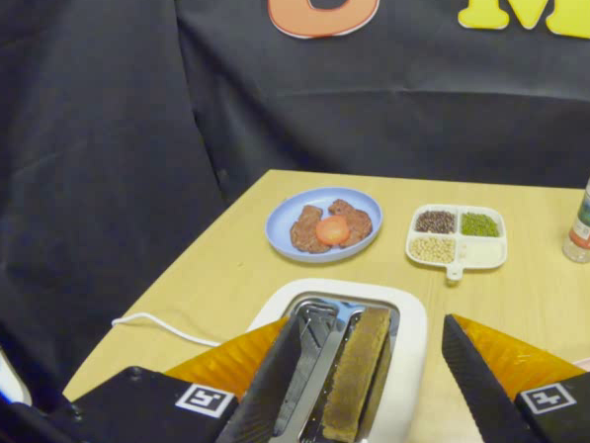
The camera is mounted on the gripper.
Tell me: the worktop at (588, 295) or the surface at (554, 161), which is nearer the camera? The worktop at (588, 295), by the look of it.
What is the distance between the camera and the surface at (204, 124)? The depth is 85.2 centimeters.
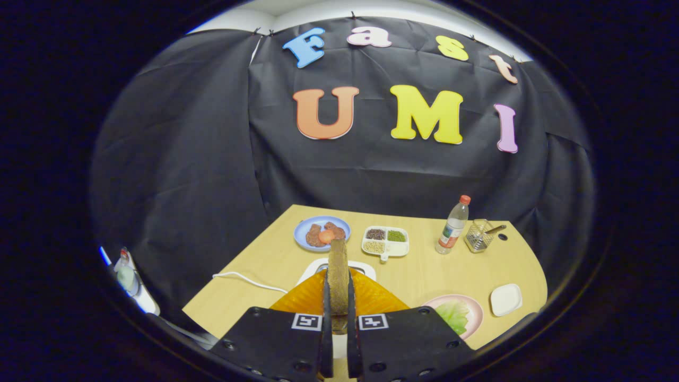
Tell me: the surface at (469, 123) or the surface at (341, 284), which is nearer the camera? The surface at (341, 284), by the look of it.
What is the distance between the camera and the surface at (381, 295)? The depth is 9.2 centimeters.
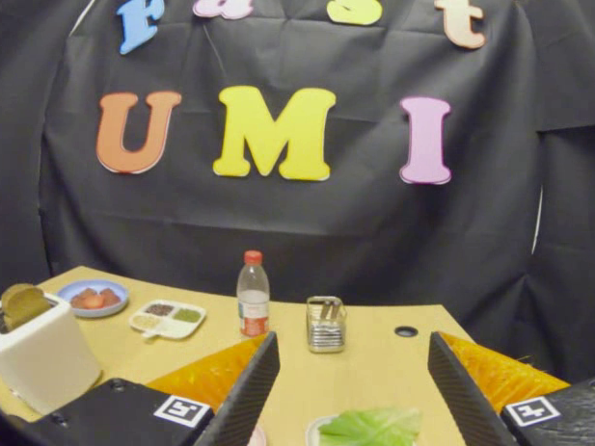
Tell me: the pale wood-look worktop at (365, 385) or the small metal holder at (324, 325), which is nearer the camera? The pale wood-look worktop, by the look of it.
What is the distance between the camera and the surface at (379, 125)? The depth is 88.3 centimeters.
